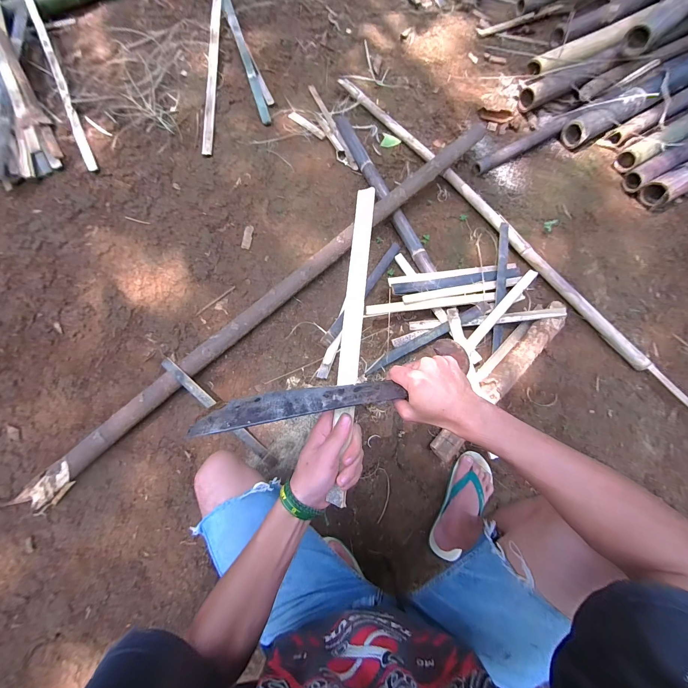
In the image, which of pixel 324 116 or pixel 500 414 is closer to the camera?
pixel 500 414

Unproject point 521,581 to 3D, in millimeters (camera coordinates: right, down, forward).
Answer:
(227, 303, 370)

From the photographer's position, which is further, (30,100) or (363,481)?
(30,100)

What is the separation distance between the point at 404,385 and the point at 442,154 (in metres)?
0.904

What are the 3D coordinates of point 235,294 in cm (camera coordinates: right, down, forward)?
(-35.2, -15.9, 93.6)

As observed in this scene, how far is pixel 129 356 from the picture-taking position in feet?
2.952

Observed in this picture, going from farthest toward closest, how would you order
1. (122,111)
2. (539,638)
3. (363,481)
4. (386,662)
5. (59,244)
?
1. (122,111)
2. (59,244)
3. (363,481)
4. (539,638)
5. (386,662)

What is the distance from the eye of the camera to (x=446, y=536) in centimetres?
68.0

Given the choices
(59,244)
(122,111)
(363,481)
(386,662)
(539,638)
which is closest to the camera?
(386,662)

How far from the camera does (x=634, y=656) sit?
209mm

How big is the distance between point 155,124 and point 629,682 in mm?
1623

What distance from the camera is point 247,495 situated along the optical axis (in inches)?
22.45

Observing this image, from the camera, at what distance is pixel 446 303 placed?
0.873 meters

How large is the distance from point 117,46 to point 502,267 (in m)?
1.736

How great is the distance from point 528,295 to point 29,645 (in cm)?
166.1

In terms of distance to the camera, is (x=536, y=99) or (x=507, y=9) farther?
(x=507, y=9)

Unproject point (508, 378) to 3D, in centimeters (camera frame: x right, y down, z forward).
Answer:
(45.8, 9.5, 80.5)

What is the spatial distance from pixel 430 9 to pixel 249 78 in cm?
83.2

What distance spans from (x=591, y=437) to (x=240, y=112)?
63.51 inches

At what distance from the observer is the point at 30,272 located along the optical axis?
3.082 ft

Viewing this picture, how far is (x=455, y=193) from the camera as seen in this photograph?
3.319 ft

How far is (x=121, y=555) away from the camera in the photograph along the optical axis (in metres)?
0.762

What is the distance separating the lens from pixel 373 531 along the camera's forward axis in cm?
75.1
